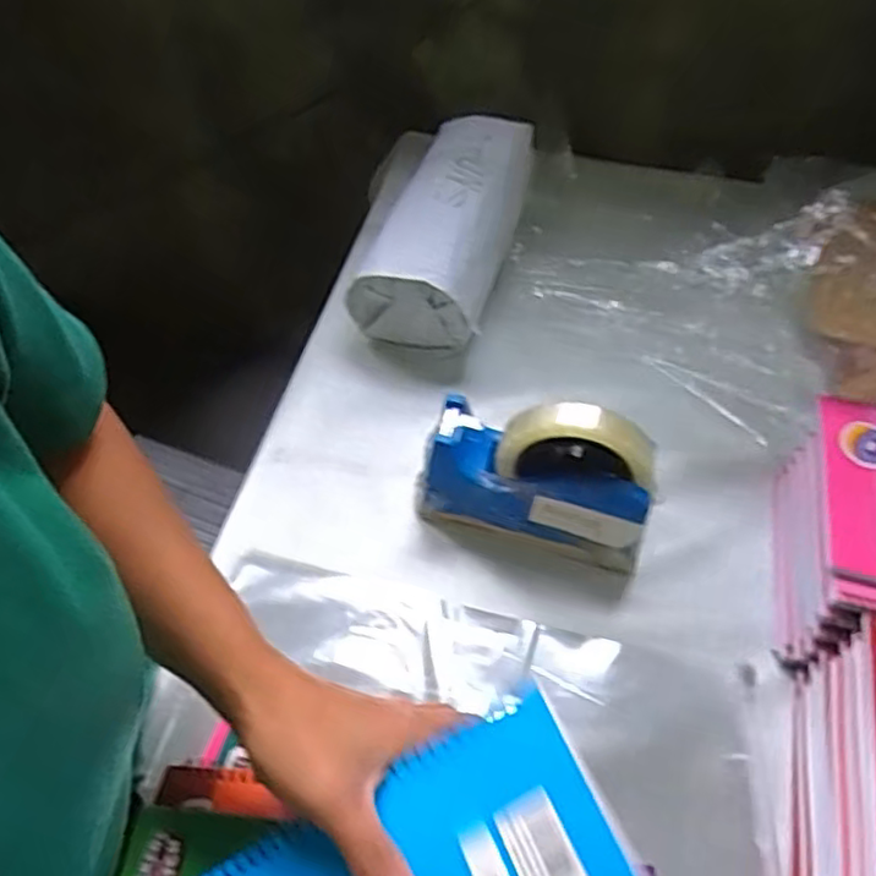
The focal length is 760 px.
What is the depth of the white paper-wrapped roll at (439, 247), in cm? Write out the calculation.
Edge pixels: (489, 116), (398, 345)
Real size ≈ 23.0 cm
Apparent size = √((489 - 398)² + (345 - 116)²) = 246 px
Distance from the camera = focal length × real size / apparent size = 760 × 23.0 / 246 = 71.1 cm
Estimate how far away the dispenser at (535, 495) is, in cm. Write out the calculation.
Edge pixels: (428, 438), (653, 501)
Real size ≈ 16.0 cm
Apparent size = √((653 - 428)² + (501 - 438)²) = 234 px
Distance from the camera = focal length × real size / apparent size = 760 × 16.0 / 234 = 52.0 cm
